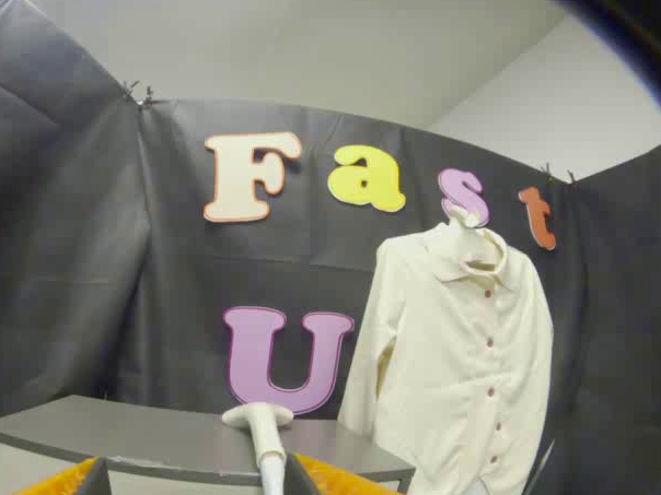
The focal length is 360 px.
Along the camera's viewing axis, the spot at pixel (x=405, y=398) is 49.4 cm out.
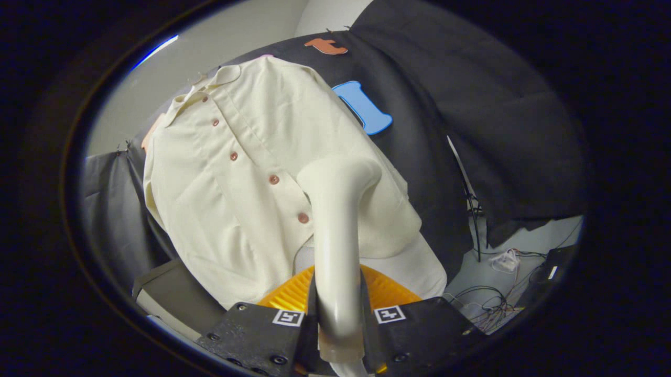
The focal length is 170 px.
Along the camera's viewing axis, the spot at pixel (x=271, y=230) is 21.5 cm out.
